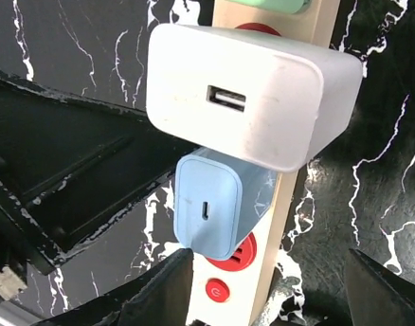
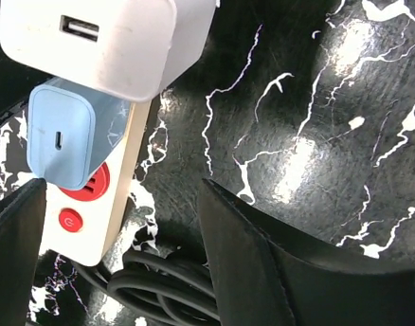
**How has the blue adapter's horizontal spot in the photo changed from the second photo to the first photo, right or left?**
Right.

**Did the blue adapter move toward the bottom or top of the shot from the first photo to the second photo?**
Top.

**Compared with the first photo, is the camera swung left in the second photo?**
No.

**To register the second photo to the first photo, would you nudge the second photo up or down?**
Down.

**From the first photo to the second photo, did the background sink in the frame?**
No.

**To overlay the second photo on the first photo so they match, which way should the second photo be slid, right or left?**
Right.

